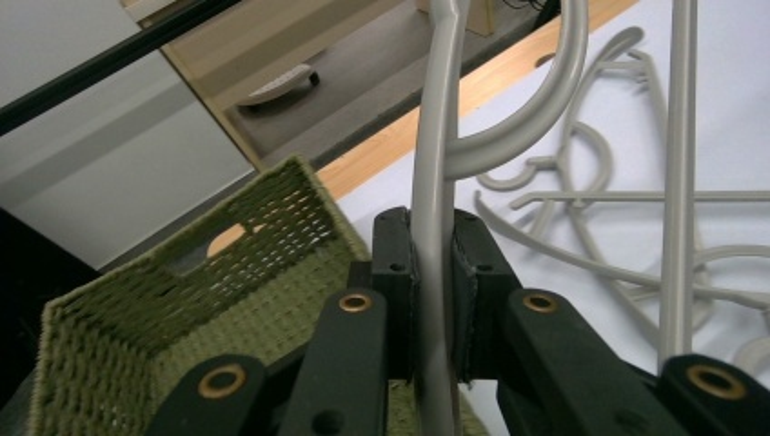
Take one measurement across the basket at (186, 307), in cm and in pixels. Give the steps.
Real size ≈ 25.4 cm
Edges: (32, 409), (345, 221)
Size in the image = √((345 − 32)² + (409 − 221)²) = 365 px
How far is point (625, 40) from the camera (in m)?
0.478
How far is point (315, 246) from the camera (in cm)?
43.4
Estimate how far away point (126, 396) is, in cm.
35.4
